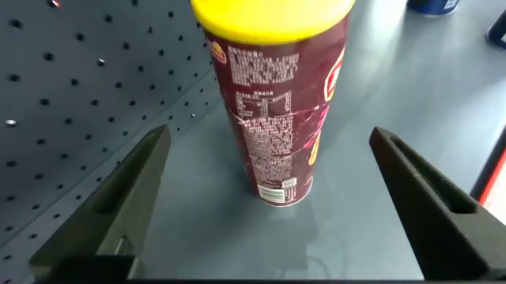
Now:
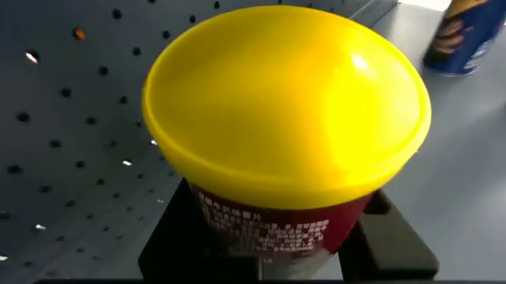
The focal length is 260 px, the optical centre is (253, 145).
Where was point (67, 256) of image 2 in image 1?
[109, 166]
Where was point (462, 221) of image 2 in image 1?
[428, 131]
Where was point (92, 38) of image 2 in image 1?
out of view
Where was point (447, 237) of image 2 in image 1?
[415, 143]
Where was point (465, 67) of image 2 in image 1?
[446, 7]
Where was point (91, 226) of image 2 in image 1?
[126, 142]
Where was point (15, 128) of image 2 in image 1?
[73, 46]
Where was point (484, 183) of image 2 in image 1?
[449, 103]
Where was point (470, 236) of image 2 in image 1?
[432, 141]
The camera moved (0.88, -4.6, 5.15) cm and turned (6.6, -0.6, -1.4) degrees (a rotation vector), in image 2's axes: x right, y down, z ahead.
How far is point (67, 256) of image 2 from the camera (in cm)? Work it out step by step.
Same point in image 1: (109, 166)
Lens distortion: small
With the camera's turn undone = (109, 166) rotated by (-6.6, 0.6, 1.4) degrees = (110, 193)
Disparity in y = 193 - 256 = -63 px
Pixels from centre = 193 - 145 = 48 px
Depth = (focal length · move down - pixels from centre · move ahead) / disparity = (260 · (-4.6) - 48 · 5.15) / (-63) = (-1196 - 247.2) / (-63) = -1443.2 / (-63) = 22.9 cm
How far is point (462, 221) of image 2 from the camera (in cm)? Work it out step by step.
Same point in image 1: (428, 131)
Lens distortion: small
With the camera's turn undone = (428, 131) rotated by (-6.6, 0.6, 1.4) degrees = (432, 165)
Disparity in y = 165 - 221 = -56 px
Pixels from centre = 165 - 145 = 20 px
Depth = (focal length · move down - pixels from centre · move ahead) / disparity = (260 · (-4.6) - 20 · 5.15) / (-56) = (-1196 - 103) / (-56) = -1299 / (-56) = 23.2 cm
